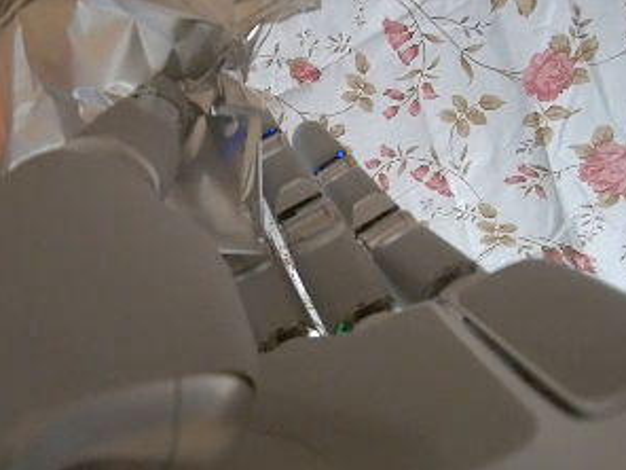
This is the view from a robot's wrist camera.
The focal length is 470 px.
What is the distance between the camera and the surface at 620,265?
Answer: 63.0 cm
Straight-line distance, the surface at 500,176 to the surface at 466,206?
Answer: 5.9 cm
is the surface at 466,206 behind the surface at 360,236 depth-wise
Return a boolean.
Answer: true
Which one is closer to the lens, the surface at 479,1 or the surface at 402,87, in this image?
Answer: the surface at 479,1
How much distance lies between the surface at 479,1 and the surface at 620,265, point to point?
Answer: 33.2 cm
